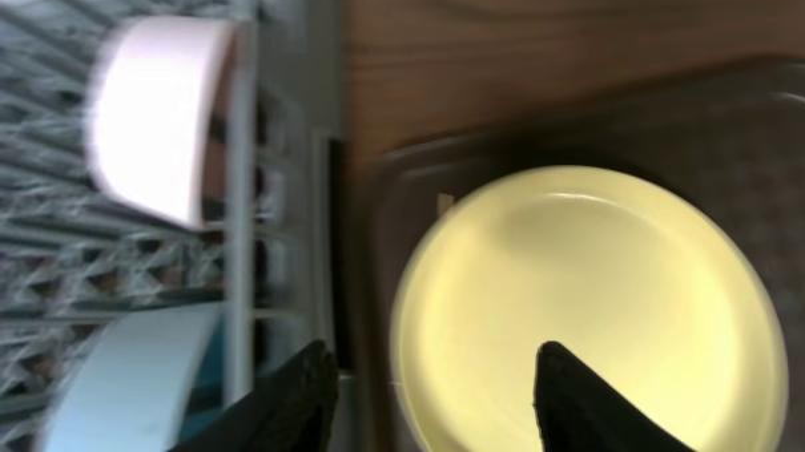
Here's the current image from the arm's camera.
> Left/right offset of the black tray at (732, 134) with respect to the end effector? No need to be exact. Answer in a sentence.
The side-to-side move that centers the gripper on the black tray at (732, 134) is 0.17 metres right.
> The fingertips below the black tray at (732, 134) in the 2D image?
Yes.
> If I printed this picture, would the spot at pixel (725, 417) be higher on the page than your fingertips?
No.
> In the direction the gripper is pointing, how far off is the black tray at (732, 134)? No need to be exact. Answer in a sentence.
The along-axis distance from the fingertips to the black tray at (732, 134) works out to 0.17 metres.
